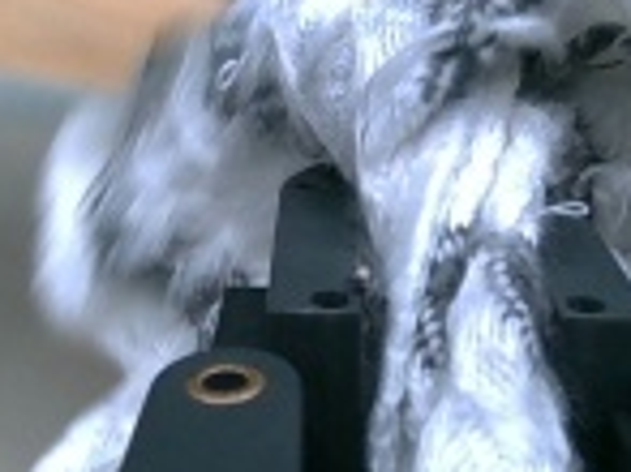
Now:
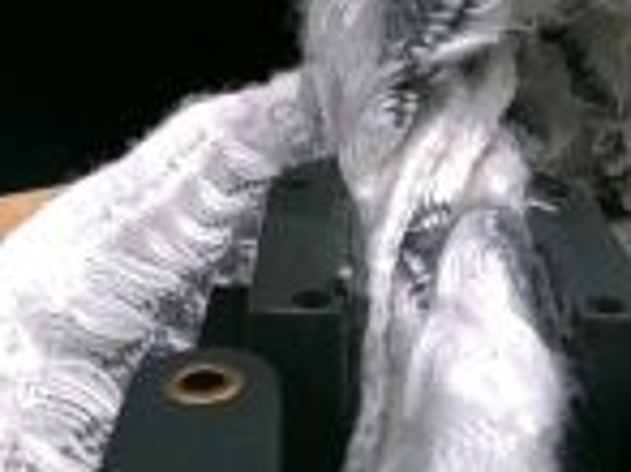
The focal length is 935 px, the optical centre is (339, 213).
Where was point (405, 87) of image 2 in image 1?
moved
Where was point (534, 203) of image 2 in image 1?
moved
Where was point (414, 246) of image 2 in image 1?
moved
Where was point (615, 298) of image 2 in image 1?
on the gripper
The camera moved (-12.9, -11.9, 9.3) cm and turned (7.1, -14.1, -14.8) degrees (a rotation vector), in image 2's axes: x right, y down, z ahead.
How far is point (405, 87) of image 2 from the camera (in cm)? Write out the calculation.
Match in image 1: it moved, so can't triangulate
Depth ≈ 9.8 cm
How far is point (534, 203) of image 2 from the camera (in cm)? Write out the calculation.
Match in image 1: it moved, so can't triangulate
Depth ≈ 9.8 cm
